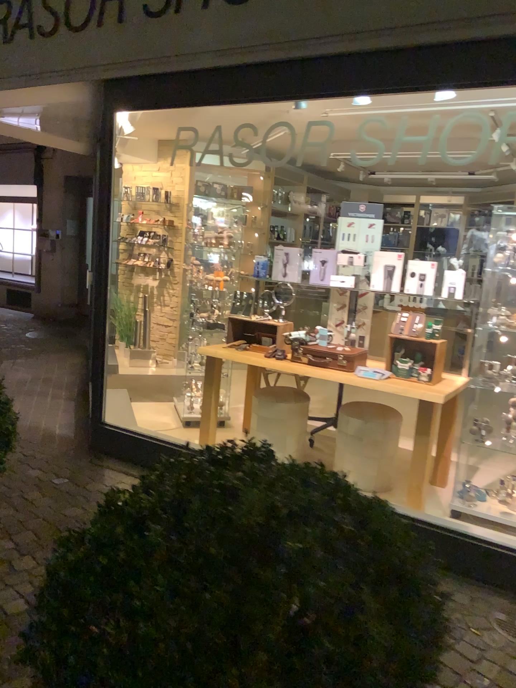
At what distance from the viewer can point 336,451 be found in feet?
12.0

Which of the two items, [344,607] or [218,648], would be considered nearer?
[218,648]

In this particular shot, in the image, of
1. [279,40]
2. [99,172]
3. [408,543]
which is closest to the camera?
[408,543]

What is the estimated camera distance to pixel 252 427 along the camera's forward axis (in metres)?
3.89

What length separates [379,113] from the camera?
111 inches

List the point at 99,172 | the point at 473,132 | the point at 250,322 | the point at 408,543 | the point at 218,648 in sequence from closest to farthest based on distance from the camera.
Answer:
the point at 218,648 < the point at 408,543 < the point at 473,132 < the point at 99,172 < the point at 250,322

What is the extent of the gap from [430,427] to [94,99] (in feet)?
9.73

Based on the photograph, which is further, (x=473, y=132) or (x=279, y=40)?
(x=279, y=40)

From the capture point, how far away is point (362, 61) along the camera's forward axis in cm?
269

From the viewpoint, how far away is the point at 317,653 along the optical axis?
91cm

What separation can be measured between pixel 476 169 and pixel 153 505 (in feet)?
7.15

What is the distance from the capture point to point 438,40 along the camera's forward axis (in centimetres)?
249

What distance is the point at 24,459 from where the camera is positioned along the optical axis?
11.7 feet

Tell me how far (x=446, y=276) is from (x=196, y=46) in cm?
198

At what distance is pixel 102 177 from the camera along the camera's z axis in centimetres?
366

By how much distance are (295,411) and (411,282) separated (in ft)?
3.80

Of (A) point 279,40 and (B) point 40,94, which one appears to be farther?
(B) point 40,94

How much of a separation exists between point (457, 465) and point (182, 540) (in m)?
3.06

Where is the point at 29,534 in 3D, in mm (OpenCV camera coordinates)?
(-1074, 937, 2709)

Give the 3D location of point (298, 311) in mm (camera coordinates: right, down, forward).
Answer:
(315, -188, 4367)

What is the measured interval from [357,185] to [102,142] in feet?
5.60

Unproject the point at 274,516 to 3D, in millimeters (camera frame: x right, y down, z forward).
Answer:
(32, 333, 1064)

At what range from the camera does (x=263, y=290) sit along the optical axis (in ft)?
13.4
